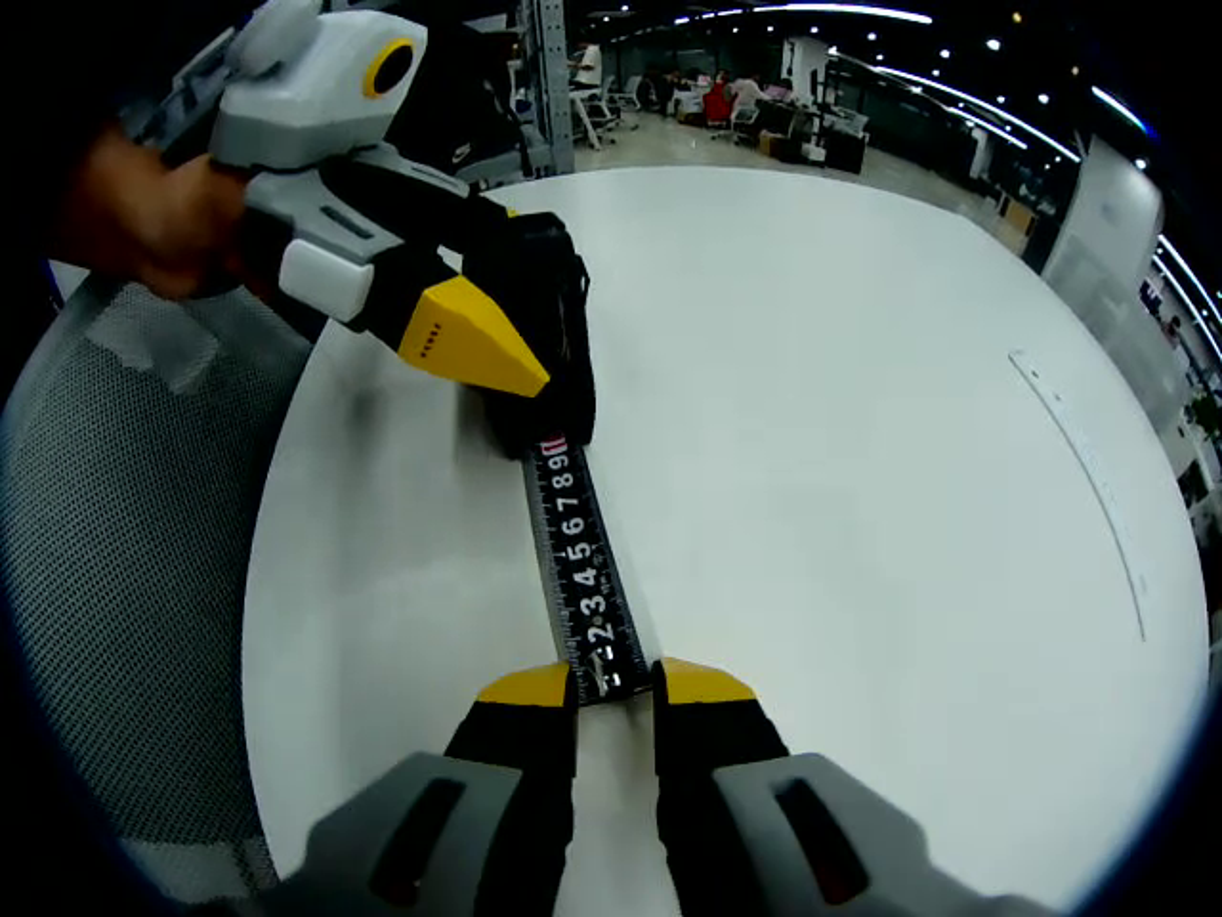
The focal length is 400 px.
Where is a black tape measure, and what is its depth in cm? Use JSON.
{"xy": [592, 619], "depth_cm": 11.8}
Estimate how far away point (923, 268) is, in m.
0.295
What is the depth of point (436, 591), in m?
0.141
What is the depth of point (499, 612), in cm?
13.6
